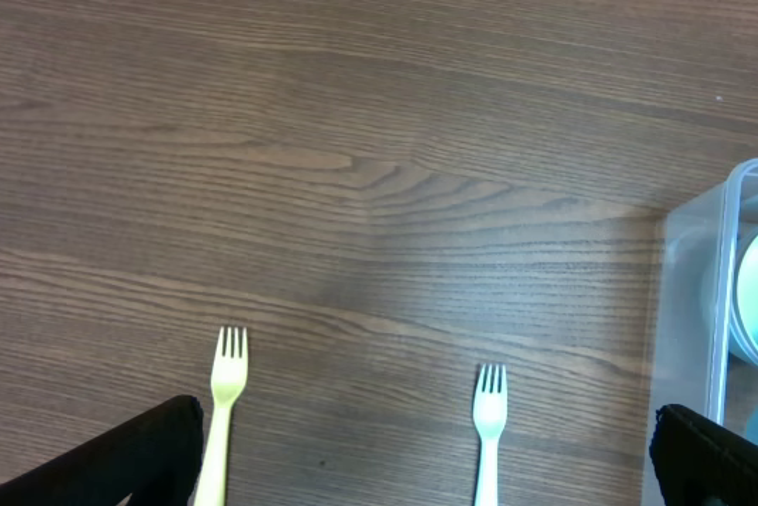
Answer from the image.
In the picture, is moving to the container @ (702, 377) from the centre a move away from or towards the left edge?
=> Away from
Turning the photo upside down by flipping it top to bottom, on which side would the container @ (702, 377) appear, left or right?
=> Right
